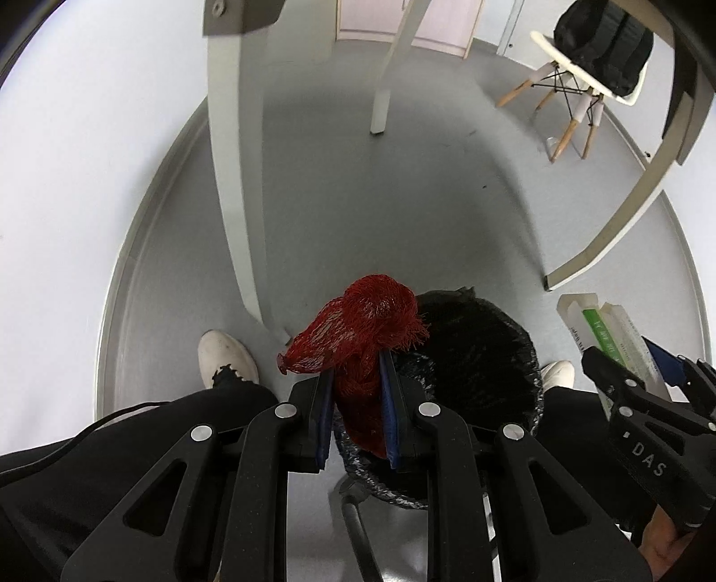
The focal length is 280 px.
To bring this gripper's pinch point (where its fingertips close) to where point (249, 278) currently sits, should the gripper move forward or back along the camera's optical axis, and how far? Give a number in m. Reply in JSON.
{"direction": "forward", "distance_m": 0.146}

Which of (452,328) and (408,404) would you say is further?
(452,328)

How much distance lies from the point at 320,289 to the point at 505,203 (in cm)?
57.6

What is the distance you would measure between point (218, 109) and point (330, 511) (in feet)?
2.01

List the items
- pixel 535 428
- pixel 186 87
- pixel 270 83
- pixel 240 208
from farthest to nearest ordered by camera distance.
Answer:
pixel 270 83, pixel 186 87, pixel 535 428, pixel 240 208

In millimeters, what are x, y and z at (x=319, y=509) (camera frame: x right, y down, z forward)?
(-72, 421, 411)

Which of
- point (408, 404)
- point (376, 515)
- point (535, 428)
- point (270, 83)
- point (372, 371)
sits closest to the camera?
point (408, 404)

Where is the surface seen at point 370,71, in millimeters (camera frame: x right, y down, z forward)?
(61, -973, 913)

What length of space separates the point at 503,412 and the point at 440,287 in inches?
12.57

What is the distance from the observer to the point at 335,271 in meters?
0.58

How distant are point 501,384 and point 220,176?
1.343ft

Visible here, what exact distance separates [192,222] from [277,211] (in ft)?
0.77

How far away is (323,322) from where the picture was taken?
10.7 centimetres

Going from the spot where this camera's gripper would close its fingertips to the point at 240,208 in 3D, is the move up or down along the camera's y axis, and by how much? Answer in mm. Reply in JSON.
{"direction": "up", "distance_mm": 101}

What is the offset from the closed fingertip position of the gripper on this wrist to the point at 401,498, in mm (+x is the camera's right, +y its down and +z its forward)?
(47, 180, 95)

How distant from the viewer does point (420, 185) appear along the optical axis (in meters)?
0.68

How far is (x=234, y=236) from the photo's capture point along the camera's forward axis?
232 millimetres

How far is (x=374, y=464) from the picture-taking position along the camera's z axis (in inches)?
10.09

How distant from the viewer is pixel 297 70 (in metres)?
0.90

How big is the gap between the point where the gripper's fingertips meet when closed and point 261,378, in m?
0.43

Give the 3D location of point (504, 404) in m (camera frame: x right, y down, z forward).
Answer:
(0.208, 0.157, 0.325)

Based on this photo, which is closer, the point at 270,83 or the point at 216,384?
the point at 216,384

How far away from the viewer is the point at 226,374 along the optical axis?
1.371 feet

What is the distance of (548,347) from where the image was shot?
1.800ft

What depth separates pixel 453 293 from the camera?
1.003 feet

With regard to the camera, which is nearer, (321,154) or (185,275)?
(185,275)

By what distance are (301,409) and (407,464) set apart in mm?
36
